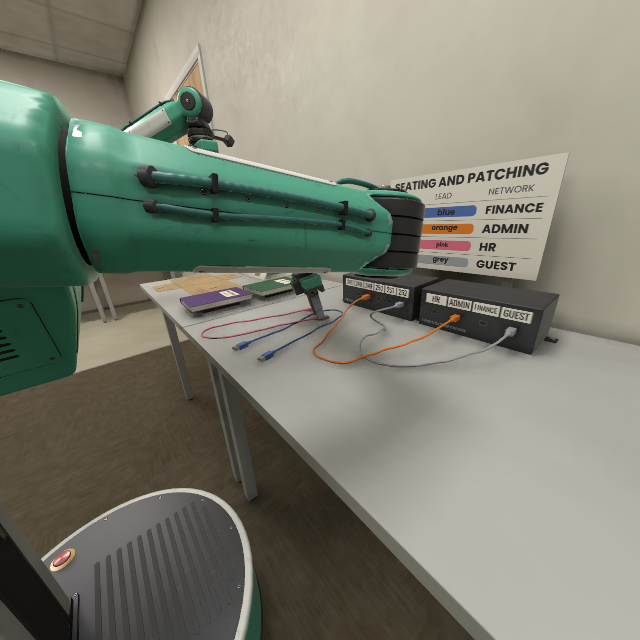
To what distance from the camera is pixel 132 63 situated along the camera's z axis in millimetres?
2708

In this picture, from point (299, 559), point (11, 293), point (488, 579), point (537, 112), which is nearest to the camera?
point (488, 579)

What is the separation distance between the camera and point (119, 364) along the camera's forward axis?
6.954 ft

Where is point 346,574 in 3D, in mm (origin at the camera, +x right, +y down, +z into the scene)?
(82, 787, 810)

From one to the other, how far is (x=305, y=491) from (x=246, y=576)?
483 mm

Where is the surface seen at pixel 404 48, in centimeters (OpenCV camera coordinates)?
(24.2, -77.9, 75.1)

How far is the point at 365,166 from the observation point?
951 mm

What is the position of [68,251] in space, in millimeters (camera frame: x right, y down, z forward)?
(-142, -39, 147)

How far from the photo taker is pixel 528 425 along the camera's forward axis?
0.36m

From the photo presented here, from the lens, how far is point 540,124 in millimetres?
585

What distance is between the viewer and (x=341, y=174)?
1.04 m

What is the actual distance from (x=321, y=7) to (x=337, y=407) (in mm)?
1328

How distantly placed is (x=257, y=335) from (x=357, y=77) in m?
0.93

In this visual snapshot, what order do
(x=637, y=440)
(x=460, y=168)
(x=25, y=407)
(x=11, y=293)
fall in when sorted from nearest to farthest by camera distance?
(x=11, y=293), (x=637, y=440), (x=460, y=168), (x=25, y=407)

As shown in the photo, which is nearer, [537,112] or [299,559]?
[537,112]

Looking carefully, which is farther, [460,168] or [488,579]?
[460,168]

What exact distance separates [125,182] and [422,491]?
14.67 inches

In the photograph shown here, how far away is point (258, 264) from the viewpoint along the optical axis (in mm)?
231

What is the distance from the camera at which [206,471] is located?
1.17 meters

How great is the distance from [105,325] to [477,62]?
374.3 cm

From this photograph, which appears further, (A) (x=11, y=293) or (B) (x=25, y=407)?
(B) (x=25, y=407)

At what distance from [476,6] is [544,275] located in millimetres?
653

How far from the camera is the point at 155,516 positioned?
2.419ft
